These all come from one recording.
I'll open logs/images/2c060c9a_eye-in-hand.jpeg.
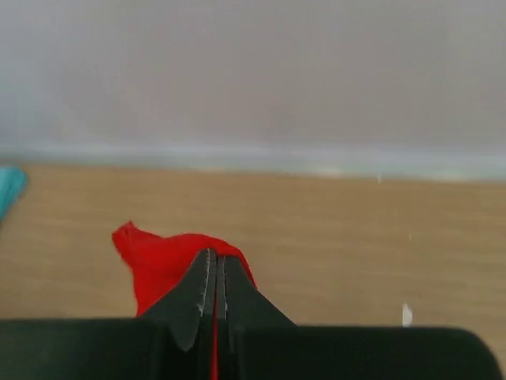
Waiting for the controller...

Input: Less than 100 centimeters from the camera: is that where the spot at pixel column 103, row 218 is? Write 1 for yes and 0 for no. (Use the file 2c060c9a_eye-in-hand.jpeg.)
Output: 1
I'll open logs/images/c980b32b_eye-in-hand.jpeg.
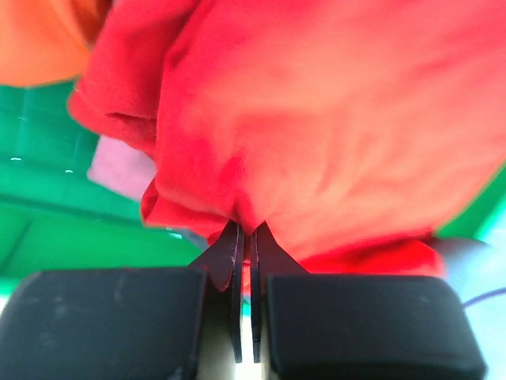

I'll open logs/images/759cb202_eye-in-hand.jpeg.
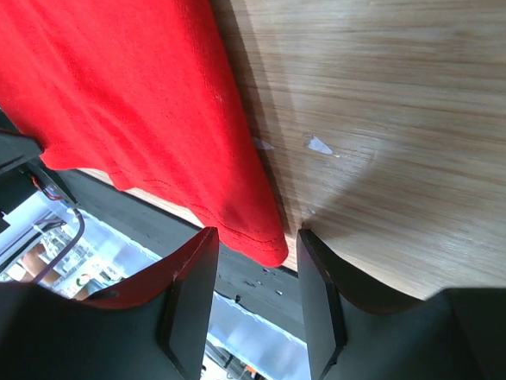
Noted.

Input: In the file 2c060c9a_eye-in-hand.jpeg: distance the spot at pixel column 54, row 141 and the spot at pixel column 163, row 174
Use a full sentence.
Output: The actual distance between the spot at pixel column 54, row 141 and the spot at pixel column 163, row 174 is close to 20.9 centimeters.
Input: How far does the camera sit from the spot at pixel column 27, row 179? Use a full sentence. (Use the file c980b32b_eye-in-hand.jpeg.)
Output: In camera coordinates, the spot at pixel column 27, row 179 has a depth of 19.4 centimeters.
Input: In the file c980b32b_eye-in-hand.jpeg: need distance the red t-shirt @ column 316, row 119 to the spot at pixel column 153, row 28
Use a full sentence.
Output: Measured point to point, the red t-shirt @ column 316, row 119 and the spot at pixel column 153, row 28 are 8.7 centimeters apart.
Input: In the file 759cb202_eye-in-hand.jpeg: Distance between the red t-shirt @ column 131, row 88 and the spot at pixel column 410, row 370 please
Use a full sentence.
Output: The distance separating the red t-shirt @ column 131, row 88 and the spot at pixel column 410, row 370 is roughly 12.8 centimeters.
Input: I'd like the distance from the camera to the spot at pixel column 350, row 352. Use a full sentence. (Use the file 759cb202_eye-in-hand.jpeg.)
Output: The spot at pixel column 350, row 352 lies at roughly 6.2 centimeters from the camera.
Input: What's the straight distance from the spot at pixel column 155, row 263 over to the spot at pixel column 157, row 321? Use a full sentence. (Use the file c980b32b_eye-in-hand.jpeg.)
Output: From the spot at pixel column 155, row 263 to the spot at pixel column 157, row 321 it is 17.7 centimeters.
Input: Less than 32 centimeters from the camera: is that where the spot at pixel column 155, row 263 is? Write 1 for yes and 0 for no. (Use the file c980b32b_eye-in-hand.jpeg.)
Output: 1
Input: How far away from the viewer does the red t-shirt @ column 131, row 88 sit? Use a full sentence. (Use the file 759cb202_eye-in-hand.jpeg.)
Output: The scene depth at the red t-shirt @ column 131, row 88 is 13.2 centimeters.
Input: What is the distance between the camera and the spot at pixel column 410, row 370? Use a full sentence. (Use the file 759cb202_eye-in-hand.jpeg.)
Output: The spot at pixel column 410, row 370 has a depth from the camera of 4.4 centimeters.
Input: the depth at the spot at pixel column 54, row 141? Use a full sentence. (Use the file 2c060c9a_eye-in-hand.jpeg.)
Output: The z-distance from the camera to the spot at pixel column 54, row 141 is 70.0 centimeters.
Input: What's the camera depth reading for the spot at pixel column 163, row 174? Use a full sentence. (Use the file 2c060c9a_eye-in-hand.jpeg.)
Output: The distance between the lens and the spot at pixel column 163, row 174 is 66.1 centimeters.
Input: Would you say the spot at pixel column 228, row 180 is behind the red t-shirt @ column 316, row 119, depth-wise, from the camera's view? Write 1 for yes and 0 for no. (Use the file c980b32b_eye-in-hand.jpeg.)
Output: 0
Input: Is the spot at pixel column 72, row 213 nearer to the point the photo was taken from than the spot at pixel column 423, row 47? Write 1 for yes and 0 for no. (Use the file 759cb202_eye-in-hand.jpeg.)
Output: 0
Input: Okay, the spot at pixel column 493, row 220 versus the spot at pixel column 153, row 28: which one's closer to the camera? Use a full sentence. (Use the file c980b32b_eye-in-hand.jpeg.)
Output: Checking the spot at pixel column 493, row 220 against the spot at pixel column 153, row 28, the one with less depth is the spot at pixel column 153, row 28.
